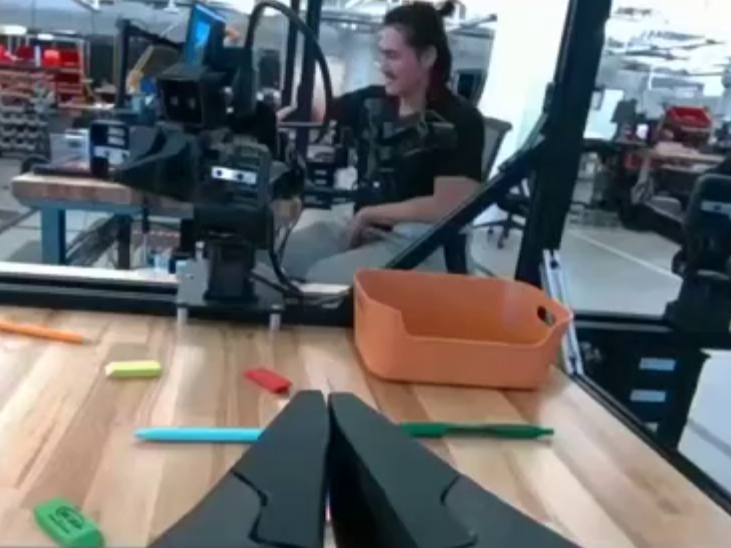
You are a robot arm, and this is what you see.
Work out how the tool tip must move in its own frame to touch the green eraser near (70, 529). [cm]

13.1 left / 18.9 down / 21.0 forward

